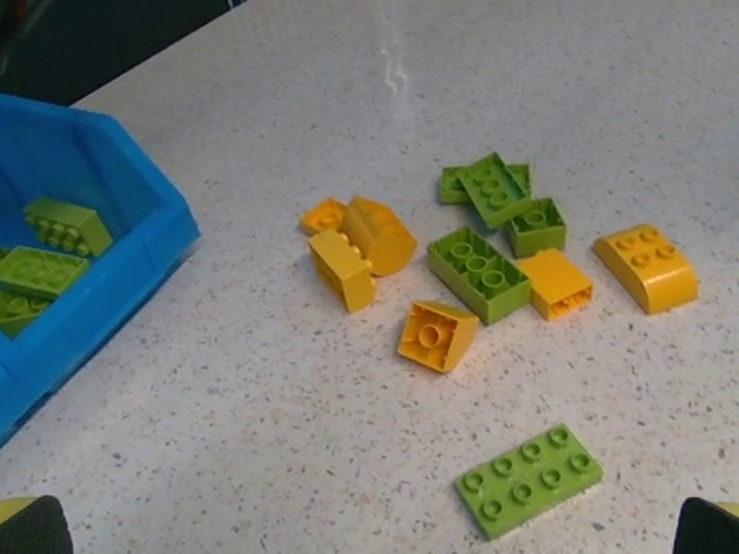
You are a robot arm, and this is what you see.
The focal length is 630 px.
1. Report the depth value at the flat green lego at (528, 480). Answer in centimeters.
~29.6 cm
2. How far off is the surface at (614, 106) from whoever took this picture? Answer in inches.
~20.6 in
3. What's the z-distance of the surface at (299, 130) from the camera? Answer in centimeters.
~56.8 cm
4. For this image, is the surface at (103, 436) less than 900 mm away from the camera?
yes
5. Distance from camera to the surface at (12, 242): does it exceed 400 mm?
yes
